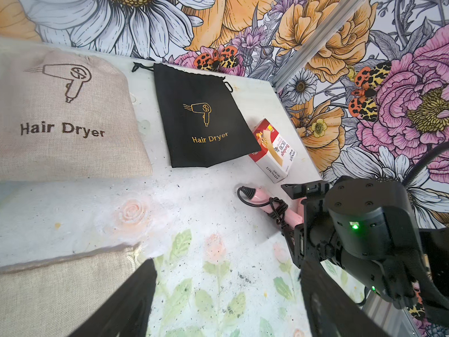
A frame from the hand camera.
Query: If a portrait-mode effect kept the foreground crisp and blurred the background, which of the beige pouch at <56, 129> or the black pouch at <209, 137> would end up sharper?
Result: the beige pouch
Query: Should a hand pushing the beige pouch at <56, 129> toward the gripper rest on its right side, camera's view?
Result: no
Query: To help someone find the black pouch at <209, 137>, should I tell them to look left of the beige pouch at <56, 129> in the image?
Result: no
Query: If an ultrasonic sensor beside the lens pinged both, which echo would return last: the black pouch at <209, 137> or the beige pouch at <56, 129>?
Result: the black pouch
